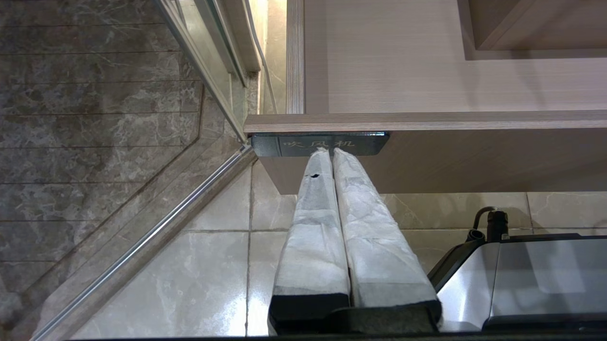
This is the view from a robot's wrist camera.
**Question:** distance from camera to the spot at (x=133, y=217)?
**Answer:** ~23.8 inches

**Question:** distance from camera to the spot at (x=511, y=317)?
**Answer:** ~14.4 inches

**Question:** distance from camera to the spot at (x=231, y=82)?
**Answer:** ~23.4 inches

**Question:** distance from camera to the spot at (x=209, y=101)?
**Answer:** ~27.1 inches

